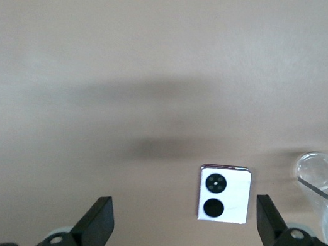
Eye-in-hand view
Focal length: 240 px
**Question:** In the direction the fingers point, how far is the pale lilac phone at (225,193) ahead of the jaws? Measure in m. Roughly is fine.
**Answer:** approximately 0.20 meters

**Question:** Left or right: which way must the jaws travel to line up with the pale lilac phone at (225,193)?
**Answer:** right

